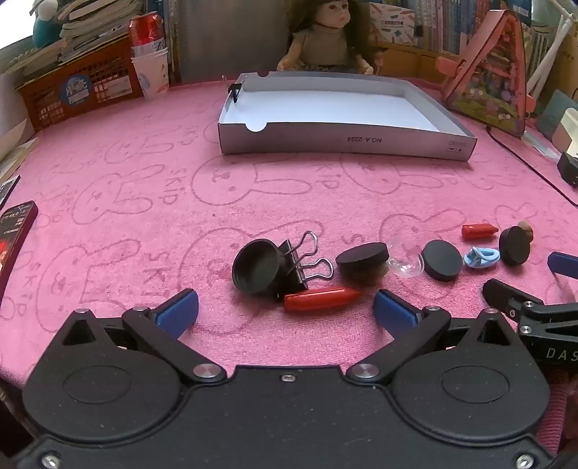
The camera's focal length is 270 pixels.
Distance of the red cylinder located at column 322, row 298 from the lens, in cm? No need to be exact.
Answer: roughly 15 centimeters
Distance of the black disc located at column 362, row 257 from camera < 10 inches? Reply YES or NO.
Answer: YES
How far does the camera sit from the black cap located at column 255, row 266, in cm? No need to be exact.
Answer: roughly 16 centimeters
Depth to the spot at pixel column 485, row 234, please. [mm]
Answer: roughly 188 millimeters
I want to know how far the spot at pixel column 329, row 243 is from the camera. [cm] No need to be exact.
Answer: roughly 19 centimeters
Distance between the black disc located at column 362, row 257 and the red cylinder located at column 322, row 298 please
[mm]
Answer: roughly 35 millimeters
